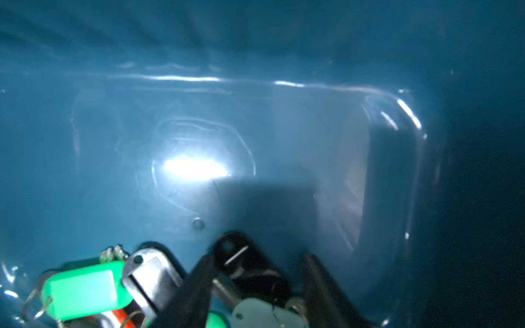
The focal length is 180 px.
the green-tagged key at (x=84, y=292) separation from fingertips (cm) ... 10
